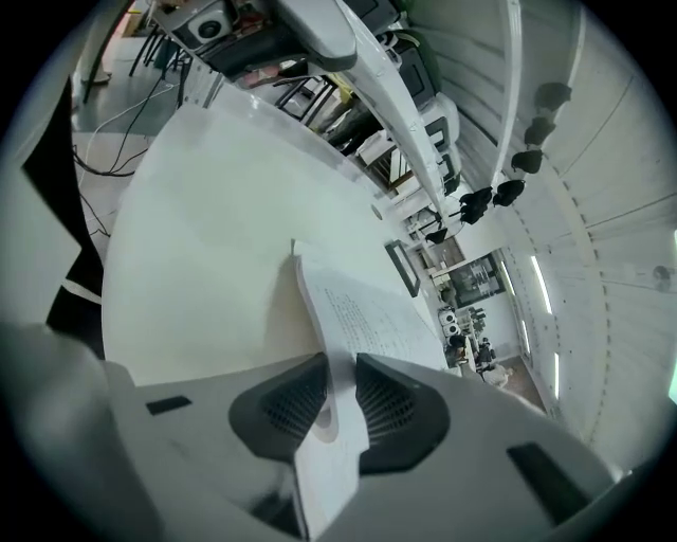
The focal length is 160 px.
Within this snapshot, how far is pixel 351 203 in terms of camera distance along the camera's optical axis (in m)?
0.36

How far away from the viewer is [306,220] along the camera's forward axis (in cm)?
21.0

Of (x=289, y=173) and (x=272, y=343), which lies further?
(x=289, y=173)

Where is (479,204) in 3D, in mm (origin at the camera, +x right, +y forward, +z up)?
(963, 857, 487)

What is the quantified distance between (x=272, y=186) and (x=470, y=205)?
4.163ft

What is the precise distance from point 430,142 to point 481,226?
4876 millimetres

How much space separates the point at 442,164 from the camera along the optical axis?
745mm

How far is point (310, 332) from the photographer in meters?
0.14

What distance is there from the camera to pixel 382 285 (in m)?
0.29

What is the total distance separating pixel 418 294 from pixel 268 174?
0.46 meters

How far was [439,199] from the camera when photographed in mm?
811

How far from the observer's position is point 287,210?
0.19 meters

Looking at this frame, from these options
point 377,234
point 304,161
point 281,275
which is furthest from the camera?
point 377,234

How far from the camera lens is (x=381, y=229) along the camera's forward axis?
0.43 metres

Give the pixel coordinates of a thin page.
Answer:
[353, 317]

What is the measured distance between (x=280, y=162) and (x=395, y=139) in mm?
1052

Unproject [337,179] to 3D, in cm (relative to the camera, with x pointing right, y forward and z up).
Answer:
(-0.9, 37.5, 24.5)

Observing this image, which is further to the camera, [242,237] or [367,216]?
[367,216]
